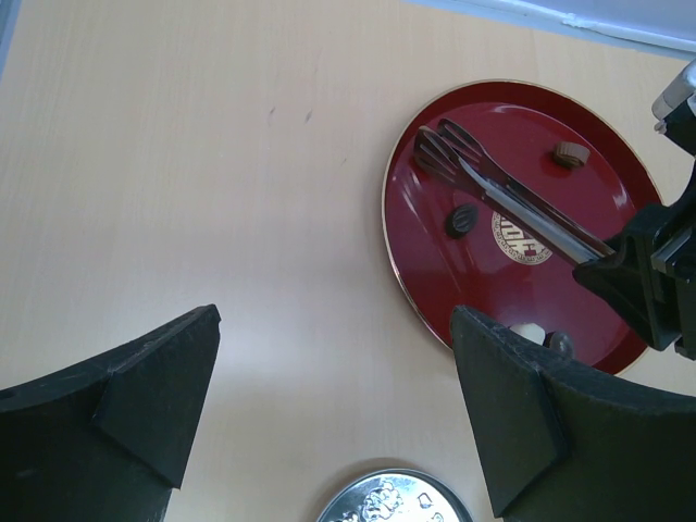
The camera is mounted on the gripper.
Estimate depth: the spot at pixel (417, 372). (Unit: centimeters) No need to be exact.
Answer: 35
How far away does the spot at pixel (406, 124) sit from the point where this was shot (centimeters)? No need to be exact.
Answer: 38
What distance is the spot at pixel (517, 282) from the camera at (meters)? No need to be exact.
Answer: 0.39
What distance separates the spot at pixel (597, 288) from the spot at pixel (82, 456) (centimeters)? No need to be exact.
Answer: 30
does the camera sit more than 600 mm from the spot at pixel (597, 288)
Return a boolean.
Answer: False
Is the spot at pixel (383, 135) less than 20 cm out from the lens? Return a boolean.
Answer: False
